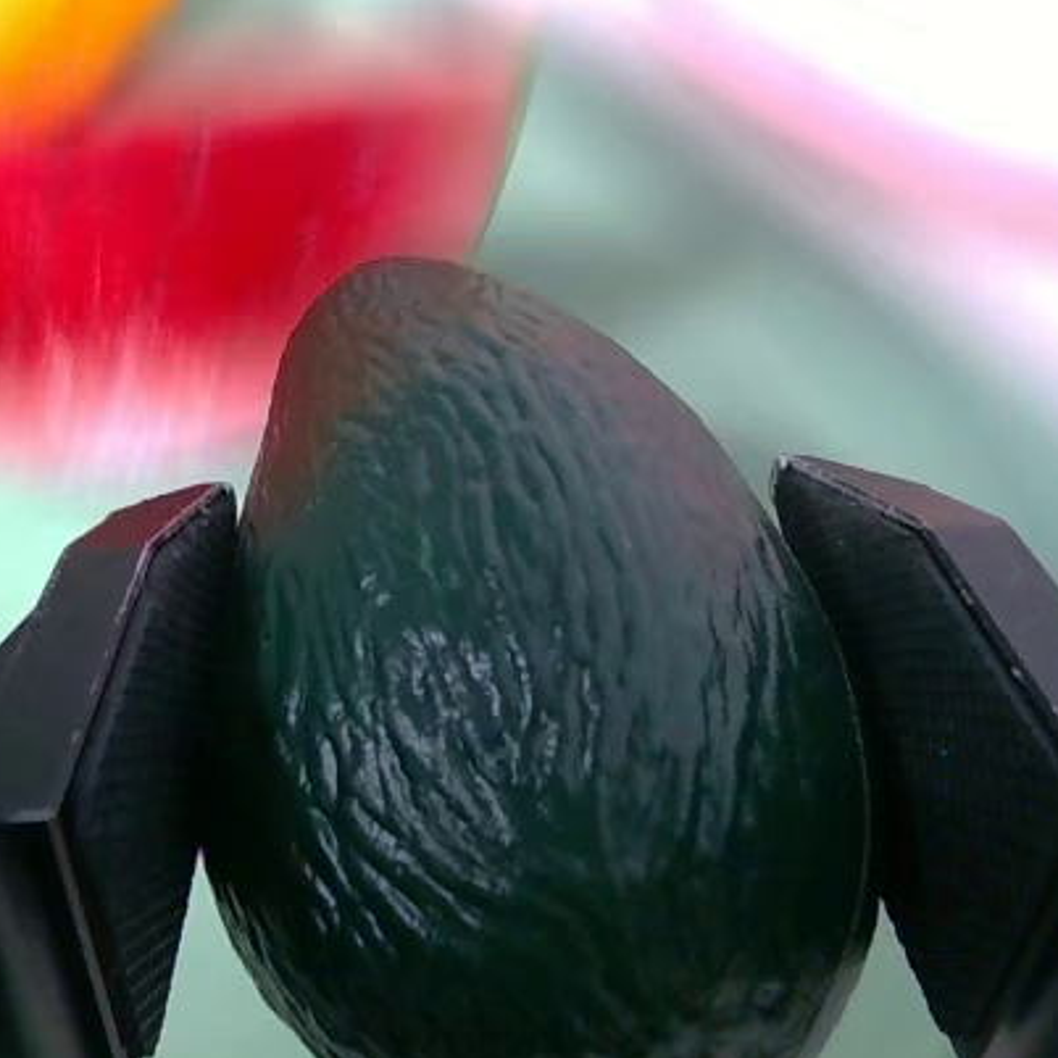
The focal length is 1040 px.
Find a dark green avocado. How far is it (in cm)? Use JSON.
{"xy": [535, 804], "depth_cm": 6.0}
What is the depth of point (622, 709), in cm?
6.2
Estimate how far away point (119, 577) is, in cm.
7.1
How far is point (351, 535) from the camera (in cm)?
7.4
